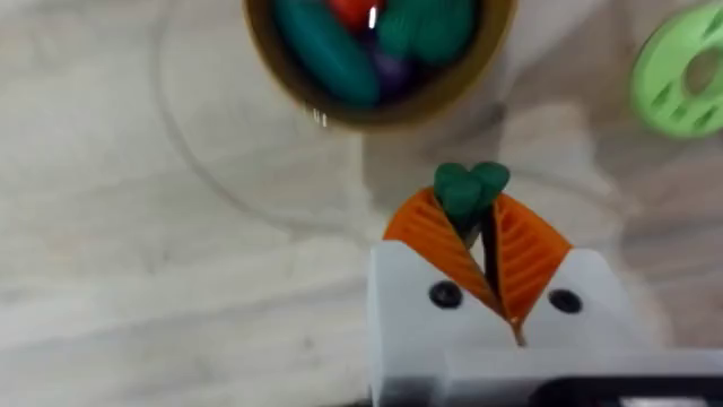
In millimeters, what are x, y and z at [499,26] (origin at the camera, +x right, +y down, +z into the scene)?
(75, -96, 219)

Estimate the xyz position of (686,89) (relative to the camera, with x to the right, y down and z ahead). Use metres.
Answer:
(0.238, -0.085, 0.299)

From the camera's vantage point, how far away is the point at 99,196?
35.3cm

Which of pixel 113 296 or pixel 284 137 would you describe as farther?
pixel 113 296

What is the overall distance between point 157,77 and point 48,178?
137 mm

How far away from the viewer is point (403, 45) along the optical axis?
0.244 m

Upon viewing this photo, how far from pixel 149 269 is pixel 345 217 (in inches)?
7.45

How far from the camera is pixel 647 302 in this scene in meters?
0.379

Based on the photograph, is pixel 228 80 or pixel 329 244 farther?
pixel 329 244

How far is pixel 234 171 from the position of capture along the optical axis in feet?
1.120

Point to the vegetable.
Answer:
(471, 188)

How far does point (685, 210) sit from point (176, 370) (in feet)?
1.624

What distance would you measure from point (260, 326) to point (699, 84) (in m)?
0.413

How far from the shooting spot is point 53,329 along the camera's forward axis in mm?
407

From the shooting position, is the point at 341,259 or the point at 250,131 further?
the point at 341,259

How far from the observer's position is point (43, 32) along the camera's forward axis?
302 millimetres

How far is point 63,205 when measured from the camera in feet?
1.172

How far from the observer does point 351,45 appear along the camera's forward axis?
0.245 metres
